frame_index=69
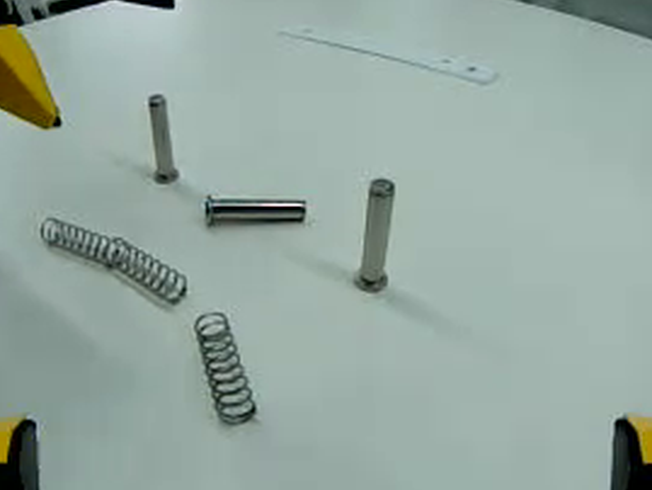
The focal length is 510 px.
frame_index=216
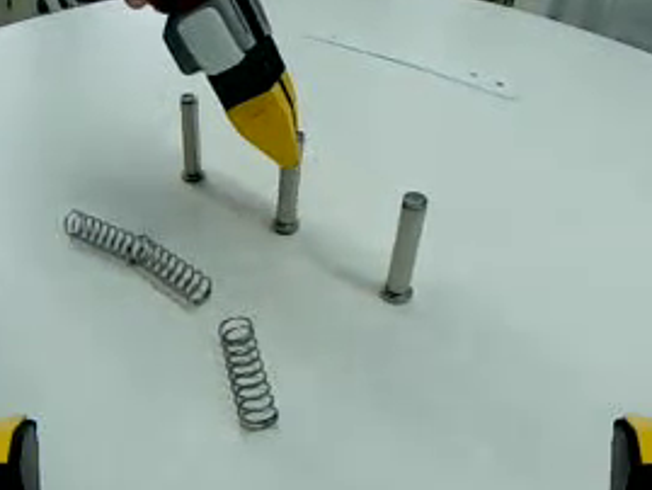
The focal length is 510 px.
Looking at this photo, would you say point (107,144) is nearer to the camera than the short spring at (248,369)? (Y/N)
N.
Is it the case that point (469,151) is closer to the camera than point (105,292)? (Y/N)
N.
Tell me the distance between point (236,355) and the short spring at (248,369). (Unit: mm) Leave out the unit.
11
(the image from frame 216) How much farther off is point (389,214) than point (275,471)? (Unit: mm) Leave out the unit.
142
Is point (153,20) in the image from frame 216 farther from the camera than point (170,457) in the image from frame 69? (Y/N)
Y.
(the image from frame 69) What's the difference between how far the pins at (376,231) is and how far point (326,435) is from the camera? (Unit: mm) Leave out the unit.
49
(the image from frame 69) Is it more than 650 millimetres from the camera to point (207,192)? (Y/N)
N.
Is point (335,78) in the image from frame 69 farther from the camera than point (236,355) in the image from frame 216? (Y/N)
Y.
